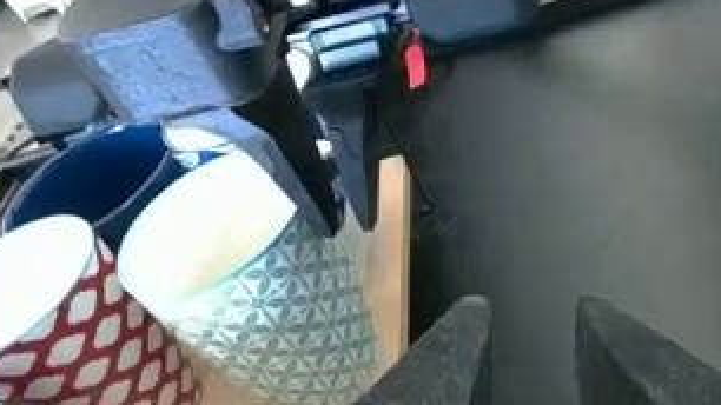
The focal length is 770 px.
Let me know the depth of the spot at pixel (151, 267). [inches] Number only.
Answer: 12.6
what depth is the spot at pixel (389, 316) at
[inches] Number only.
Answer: 15.1
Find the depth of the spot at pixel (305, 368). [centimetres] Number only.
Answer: 33.2
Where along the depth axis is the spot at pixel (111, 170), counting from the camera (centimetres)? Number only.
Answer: 48.1
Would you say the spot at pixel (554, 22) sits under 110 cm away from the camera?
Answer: yes
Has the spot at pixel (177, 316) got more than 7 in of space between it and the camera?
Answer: yes
